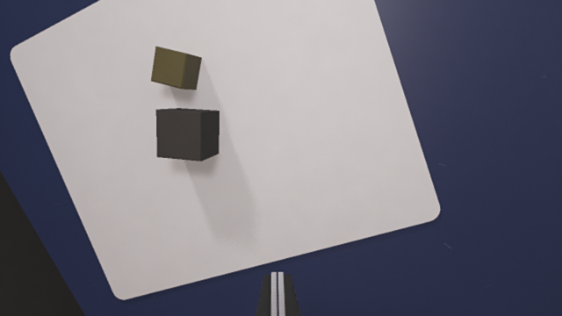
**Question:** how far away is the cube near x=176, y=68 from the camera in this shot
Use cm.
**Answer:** 25.8

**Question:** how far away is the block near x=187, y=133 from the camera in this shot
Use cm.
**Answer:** 25.4

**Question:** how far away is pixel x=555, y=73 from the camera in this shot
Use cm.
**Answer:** 23.5

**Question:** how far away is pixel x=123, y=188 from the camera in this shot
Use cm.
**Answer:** 31.9

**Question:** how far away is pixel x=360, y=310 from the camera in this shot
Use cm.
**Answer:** 29.6

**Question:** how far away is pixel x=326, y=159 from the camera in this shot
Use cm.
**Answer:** 27.5

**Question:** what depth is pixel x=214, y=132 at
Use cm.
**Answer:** 27.8

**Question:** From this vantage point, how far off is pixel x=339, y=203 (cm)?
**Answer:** 28.0

